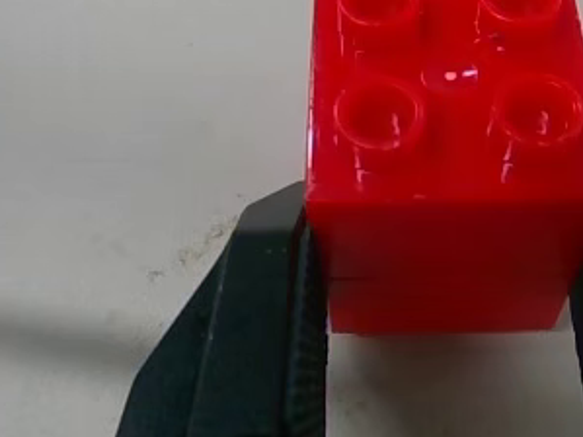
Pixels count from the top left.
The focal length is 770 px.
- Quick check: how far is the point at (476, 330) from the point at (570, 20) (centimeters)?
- 3.9 cm.
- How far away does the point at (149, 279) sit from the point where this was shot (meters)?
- 0.109 m.
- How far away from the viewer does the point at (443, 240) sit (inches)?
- 3.1 in.
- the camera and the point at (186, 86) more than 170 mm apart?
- Nope.
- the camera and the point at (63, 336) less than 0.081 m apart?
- Nope.
